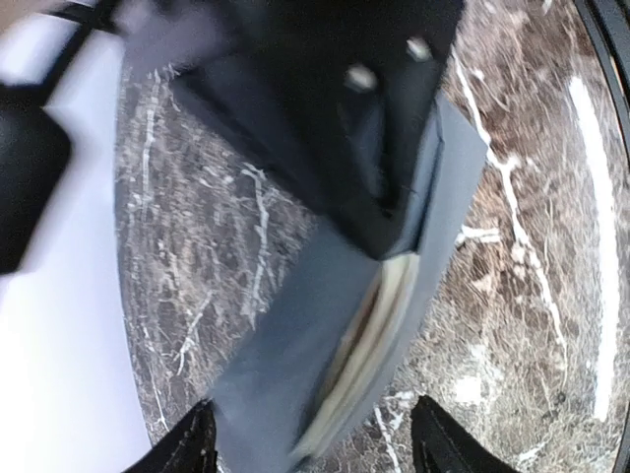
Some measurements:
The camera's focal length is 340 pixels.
Camera distance of the point at (67, 98)? I need it in m. Reply in plain English.
The photo places the point at (67, 98) at a depth of 0.504 m.
Distance of the point at (173, 257) from the lens? I need it in m. Reply in plain English.
Relative to the camera, the point at (173, 257) sits at a depth of 0.437 m.
What is the distance between the camera and the point at (37, 58)? I need it in m. Reply in plain English.
The camera's distance to the point at (37, 58) comes out to 0.444 m.
Work out how far the point at (300, 319) is from the camera's viewpoint. I need it in m. Reply in plain English.
From where the picture was taken, the point at (300, 319) is about 0.097 m away.
